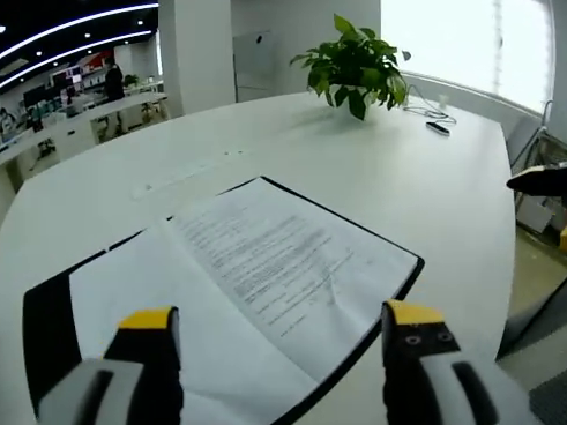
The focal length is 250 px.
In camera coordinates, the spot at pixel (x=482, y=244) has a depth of 10.9 inches.
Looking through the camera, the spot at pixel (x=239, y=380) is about 6.4 inches away.
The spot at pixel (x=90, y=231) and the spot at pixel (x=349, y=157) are 21.5 inches apart.
